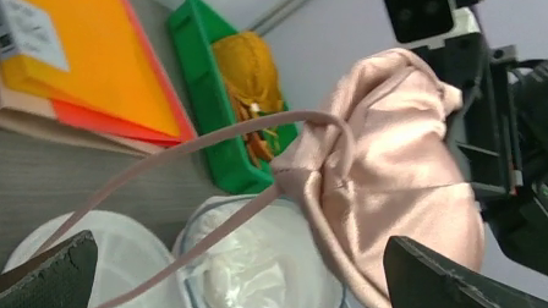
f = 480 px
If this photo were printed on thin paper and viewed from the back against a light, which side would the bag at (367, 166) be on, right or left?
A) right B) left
B)

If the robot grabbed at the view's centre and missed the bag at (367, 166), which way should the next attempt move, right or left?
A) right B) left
A)

